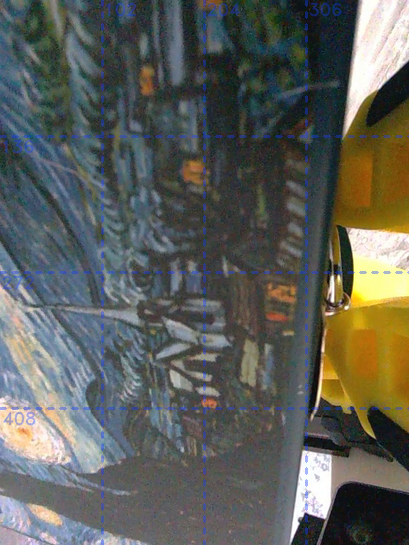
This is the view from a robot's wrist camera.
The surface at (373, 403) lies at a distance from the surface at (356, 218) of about 3.7 cm.
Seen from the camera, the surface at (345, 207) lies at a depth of 7.1 cm.
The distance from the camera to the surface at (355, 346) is 6.9 cm.
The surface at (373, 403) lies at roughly 6.2 cm from the camera.
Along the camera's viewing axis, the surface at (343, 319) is 7.3 cm out.
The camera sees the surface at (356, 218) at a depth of 7.0 cm.
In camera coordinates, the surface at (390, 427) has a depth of 5.8 cm.
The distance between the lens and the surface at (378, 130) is 5.9 cm.
